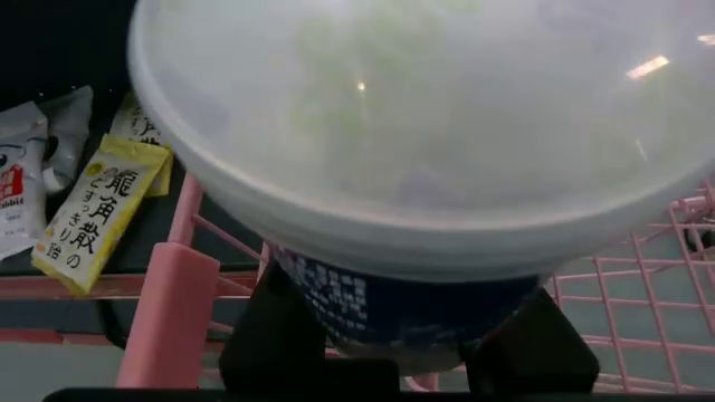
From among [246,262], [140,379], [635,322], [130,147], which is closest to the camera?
[140,379]

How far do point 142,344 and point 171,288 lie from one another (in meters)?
0.021

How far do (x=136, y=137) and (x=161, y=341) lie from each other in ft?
1.482

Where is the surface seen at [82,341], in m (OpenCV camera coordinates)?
(-0.703, 0.355, 0.941)

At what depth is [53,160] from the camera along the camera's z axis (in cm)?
52.1

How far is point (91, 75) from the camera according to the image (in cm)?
55.4

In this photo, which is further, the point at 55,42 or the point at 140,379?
the point at 55,42

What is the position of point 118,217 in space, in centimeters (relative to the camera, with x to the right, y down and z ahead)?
(-28.2, 1.7, 43.6)

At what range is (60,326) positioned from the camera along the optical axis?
952mm

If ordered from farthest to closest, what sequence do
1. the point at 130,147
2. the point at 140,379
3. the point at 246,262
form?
the point at 130,147 → the point at 246,262 → the point at 140,379

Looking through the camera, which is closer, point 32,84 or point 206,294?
point 206,294

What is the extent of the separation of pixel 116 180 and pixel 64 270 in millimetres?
120

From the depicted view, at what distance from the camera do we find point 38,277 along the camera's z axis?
470 millimetres

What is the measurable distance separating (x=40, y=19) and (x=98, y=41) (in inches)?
2.47

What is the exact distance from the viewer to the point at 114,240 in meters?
0.434

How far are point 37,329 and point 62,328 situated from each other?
0.277 ft

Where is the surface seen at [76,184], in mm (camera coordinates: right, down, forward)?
(-375, -25, 490)

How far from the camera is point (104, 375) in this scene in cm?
91.1

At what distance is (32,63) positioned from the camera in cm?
53.7

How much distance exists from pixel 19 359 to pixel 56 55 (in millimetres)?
947

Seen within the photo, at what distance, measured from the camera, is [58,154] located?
52.8 cm

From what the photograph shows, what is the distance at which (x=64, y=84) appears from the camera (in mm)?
576

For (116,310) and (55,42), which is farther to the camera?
(116,310)
